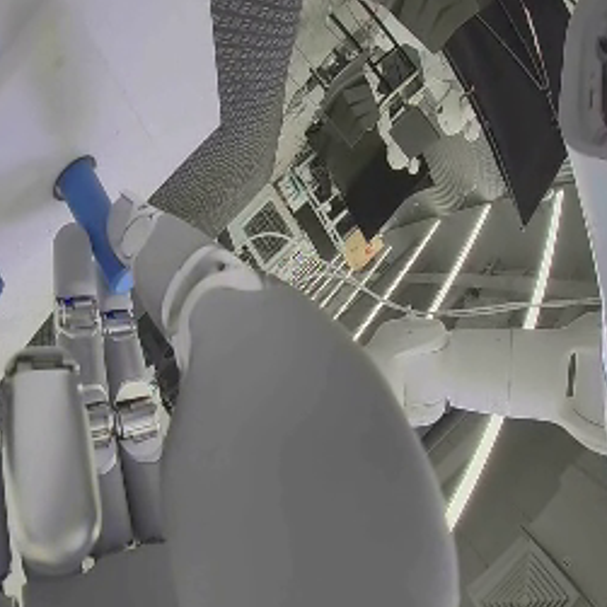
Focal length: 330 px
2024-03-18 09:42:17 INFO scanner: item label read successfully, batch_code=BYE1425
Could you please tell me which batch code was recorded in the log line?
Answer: The recorded batch code is BYE1425.
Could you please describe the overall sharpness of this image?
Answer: The image looks rather soft and grainy, with limited fine detail.
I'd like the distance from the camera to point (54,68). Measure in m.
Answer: 0.067
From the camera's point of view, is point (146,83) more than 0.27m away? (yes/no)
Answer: No.
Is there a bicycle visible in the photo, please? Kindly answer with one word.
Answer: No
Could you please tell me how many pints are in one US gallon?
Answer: Eight pints.
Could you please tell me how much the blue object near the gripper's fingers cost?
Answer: Sorry, the photo can't show its price.
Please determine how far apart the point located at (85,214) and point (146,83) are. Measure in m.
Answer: 0.051
